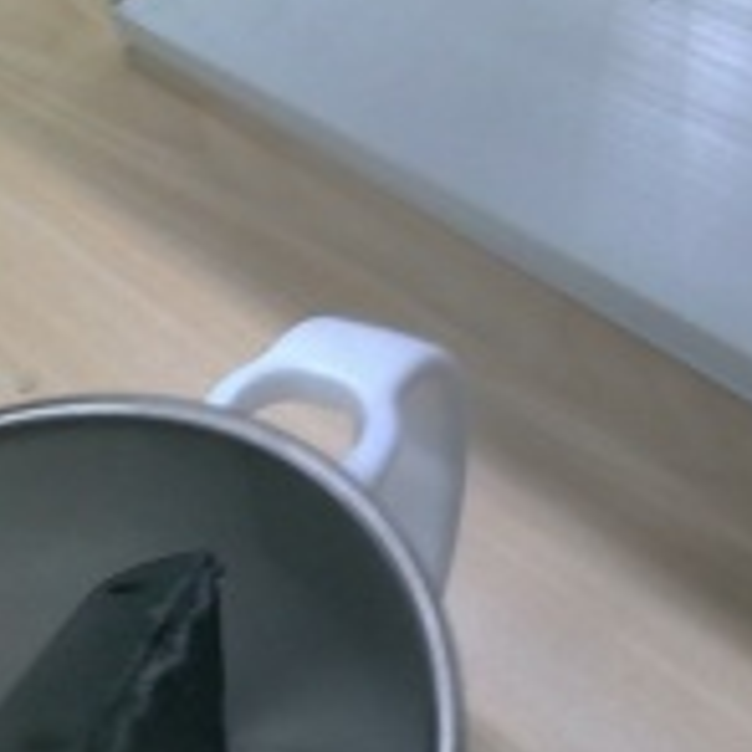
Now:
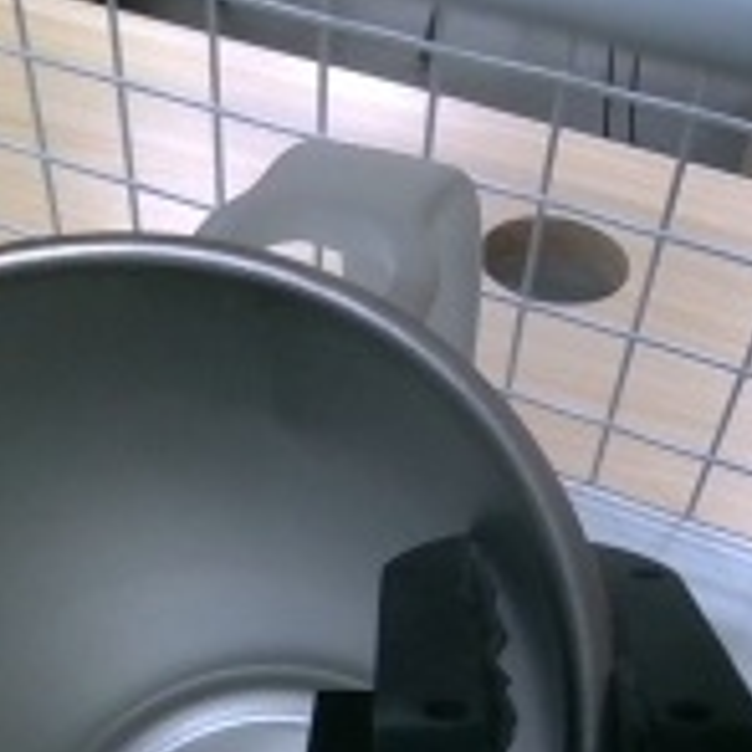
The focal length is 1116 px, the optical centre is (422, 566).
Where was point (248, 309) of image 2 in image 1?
moved
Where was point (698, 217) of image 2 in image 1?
out of view
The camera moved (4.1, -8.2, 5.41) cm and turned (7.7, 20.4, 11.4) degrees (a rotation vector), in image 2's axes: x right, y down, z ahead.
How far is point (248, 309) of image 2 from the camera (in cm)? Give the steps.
Same point in image 1: it moved, so can't triangulate
Depth ≈ 12.5 cm
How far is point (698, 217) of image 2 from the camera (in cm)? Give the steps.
Same point in image 1: out of view, so can't triangulate
Depth ≈ 37.8 cm
